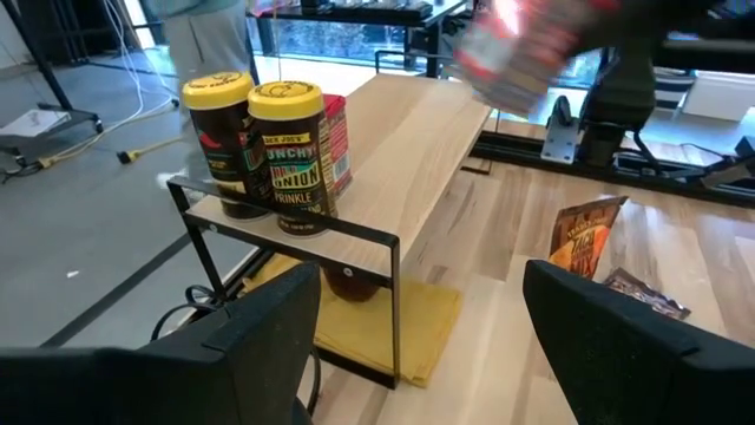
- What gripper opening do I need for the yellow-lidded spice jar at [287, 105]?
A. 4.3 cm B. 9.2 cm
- A
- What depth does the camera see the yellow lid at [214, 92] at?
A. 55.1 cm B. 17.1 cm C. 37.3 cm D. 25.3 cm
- D
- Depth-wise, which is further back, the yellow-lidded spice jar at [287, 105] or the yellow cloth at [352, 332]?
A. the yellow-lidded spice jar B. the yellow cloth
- B
